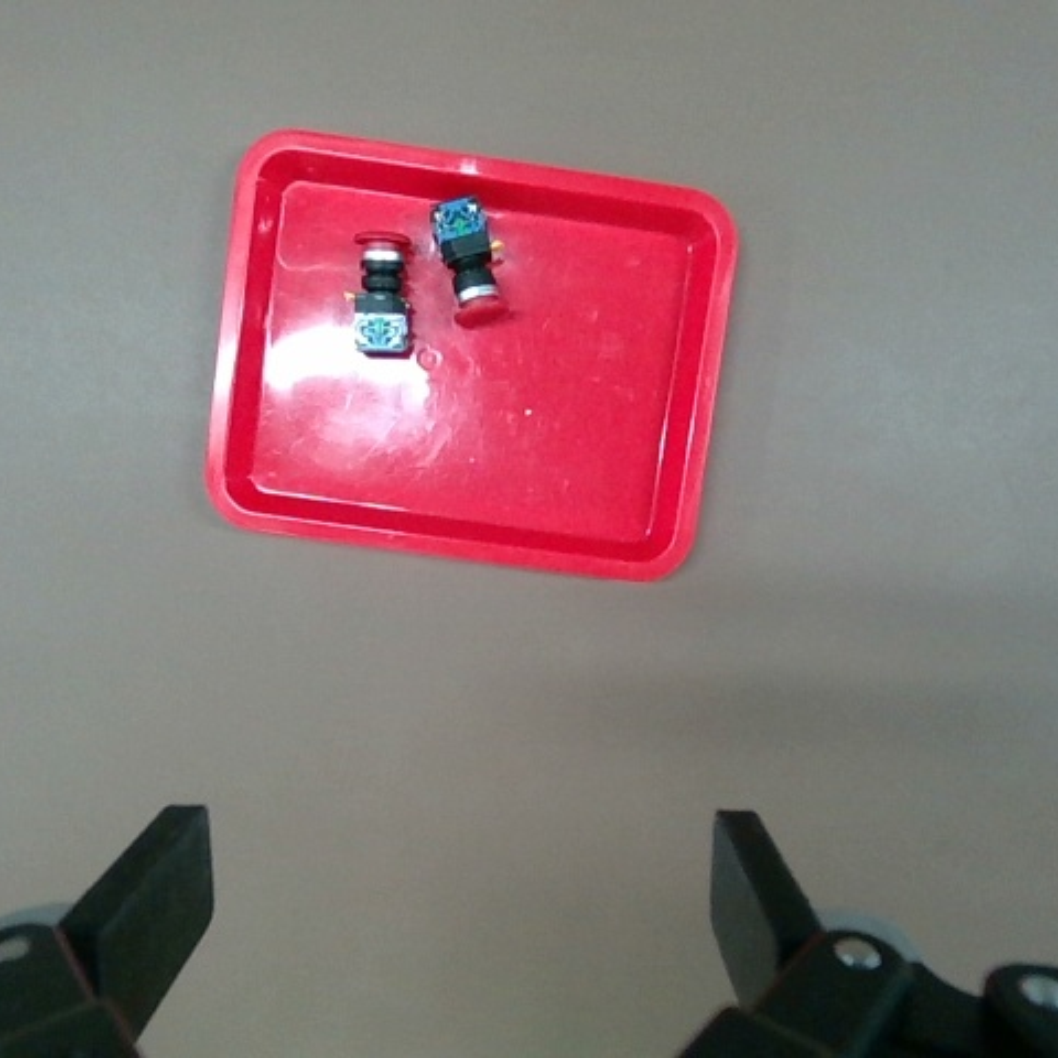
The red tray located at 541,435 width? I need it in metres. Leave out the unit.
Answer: 0.332
